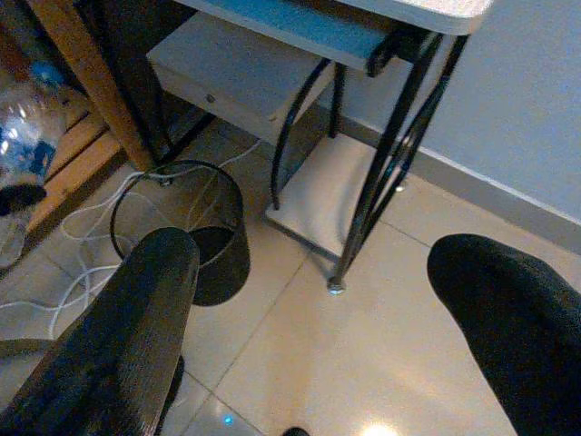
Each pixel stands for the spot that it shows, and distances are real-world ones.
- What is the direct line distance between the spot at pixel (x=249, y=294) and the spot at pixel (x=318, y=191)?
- 0.295 m
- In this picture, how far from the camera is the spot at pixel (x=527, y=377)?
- 0.068 m
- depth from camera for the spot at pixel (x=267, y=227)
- 0.922 m
